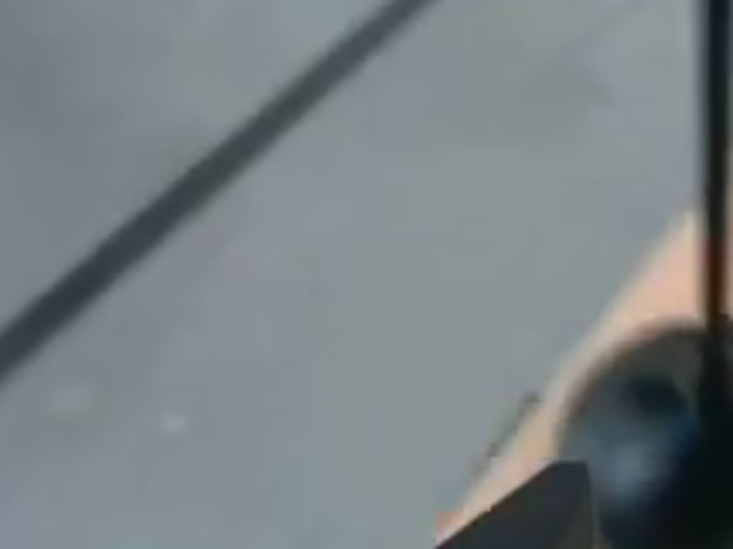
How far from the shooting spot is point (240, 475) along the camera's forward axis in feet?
4.679

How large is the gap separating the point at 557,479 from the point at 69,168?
183.1 centimetres

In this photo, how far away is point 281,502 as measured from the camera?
138.9 cm

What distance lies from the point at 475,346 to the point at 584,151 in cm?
37.9

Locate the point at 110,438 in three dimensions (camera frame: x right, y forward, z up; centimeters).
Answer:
(-30.7, 151.4, -20.8)

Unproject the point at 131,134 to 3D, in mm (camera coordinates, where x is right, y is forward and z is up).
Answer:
(-348, 1889, 216)

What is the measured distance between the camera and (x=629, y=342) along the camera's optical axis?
24.8 cm

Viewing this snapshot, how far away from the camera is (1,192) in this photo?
73.39 inches

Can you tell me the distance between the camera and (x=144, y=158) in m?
1.846

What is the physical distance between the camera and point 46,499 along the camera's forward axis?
147.7 centimetres

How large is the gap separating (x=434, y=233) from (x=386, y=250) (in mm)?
71

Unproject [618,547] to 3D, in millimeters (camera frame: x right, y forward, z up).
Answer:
(53, 227, -58)

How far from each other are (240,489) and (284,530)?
0.086 metres

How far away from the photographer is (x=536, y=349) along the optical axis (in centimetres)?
143.5

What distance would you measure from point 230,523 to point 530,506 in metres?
1.334

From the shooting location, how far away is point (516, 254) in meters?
1.546

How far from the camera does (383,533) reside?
1324mm

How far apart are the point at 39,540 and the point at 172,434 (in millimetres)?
189
